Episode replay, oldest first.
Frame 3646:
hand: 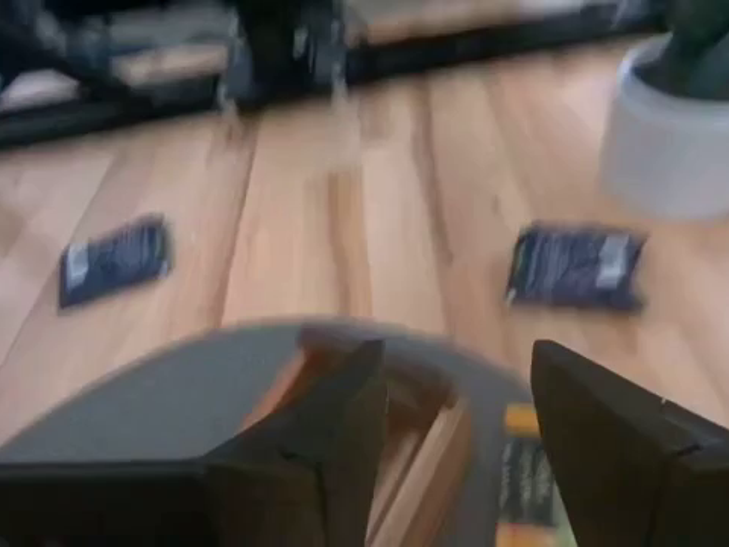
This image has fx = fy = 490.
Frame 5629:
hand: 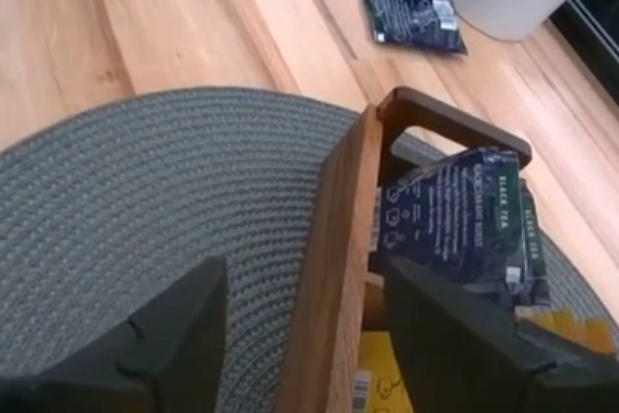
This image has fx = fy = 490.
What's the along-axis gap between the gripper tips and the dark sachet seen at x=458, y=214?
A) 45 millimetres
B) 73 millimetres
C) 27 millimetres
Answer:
B) 73 millimetres
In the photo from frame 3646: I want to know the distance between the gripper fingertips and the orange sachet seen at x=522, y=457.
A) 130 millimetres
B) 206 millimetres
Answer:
A) 130 millimetres
